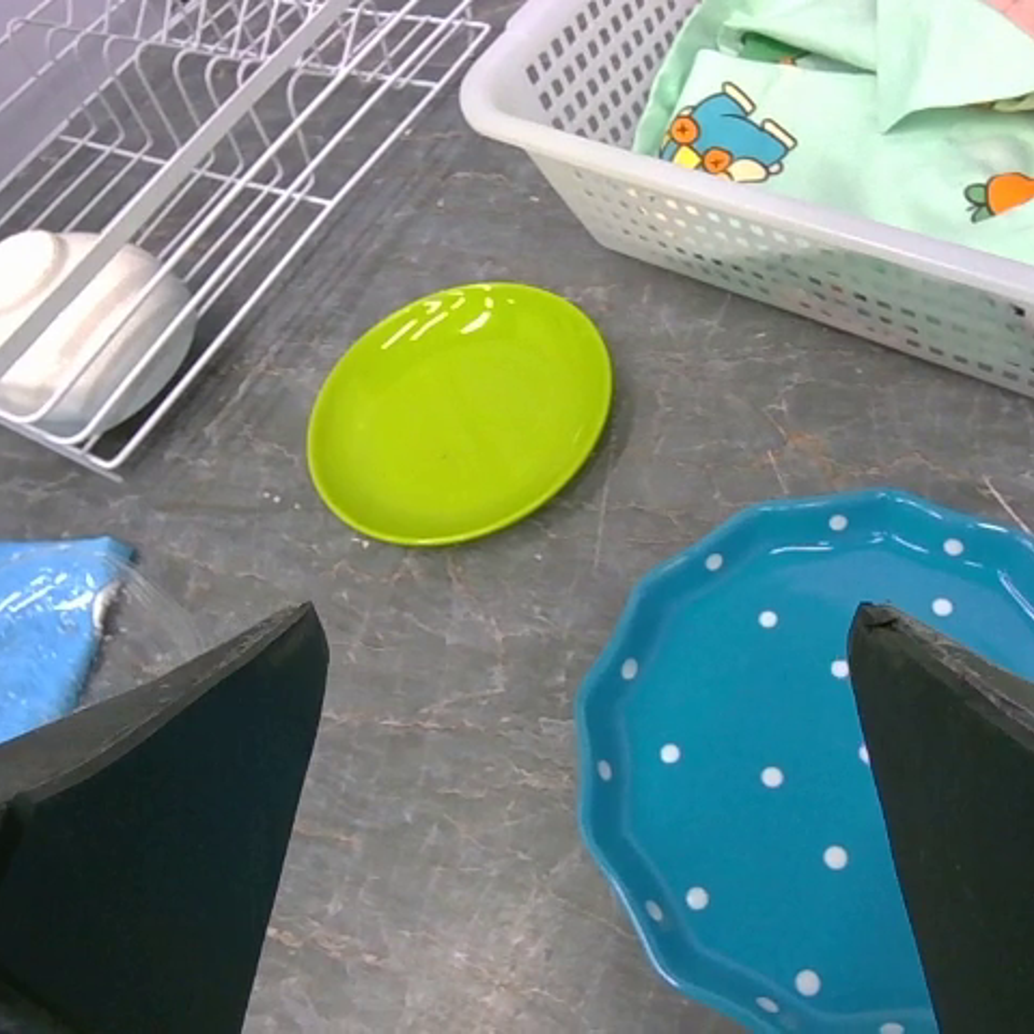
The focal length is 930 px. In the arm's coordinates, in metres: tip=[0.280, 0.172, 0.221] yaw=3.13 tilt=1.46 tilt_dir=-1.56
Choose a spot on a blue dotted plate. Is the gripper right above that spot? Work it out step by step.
Blue dotted plate: pixel (729, 795)
Going straight down, the gripper lands at: (721, 881)
Gap right in the image ≈ 0.005 m
Gap up in the image ≈ 0.028 m
Image right, in the arm's axes = (cos(yaw), sin(yaw)) = (cos(3.13), sin(3.13)) = (-1.000, 0.012)
Image up, in the arm's axes = (-sin(yaw), cos(yaw)) = (-0.012, -1.000)
Move = gap right · image right + gap up · image up = 0.005 · (-1.000, 0.012) + 0.028 · (-0.012, -1.000) = (-0.005, -0.028) m
New position = tip + move = (0.280, 0.172) + (-0.005, -0.028) = (0.275, 0.144) m
Length of the move = √((-0.005)² + (-0.028)²) = 0.028 m
Lined up (within 0.02 m)? 0.028 ≥ 0.02, so no
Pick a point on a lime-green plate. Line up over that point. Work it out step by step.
Lime-green plate: pixel (462, 408)
Going straight down, the gripper lands at: (721, 881)
Gap right in the image ≈ -0.110 m
Gap up in the image ≈ 0.223 m
Image right, in the arm's axes = (cos(yaw), sin(yaw)) = (cos(3.13), sin(3.13)) = (-1.000, 0.012)
Image up, in the arm's axes = (-sin(yaw), cos(yaw)) = (-0.012, -1.000)
Move = gap right · image right + gap up · image up = -0.110 · (-1.000, 0.012) + 0.223 · (-0.012, -1.000) = (0.107, -0.224) m
New position = tip + move = (0.280, 0.172) + (0.107, -0.224) = (0.387, -0.052) m
Length of the move = √(0.107² + (-0.224)²) = 0.248 m
Lined up already (within 0.02 m)? 0.248 ≥ 0.02, so no
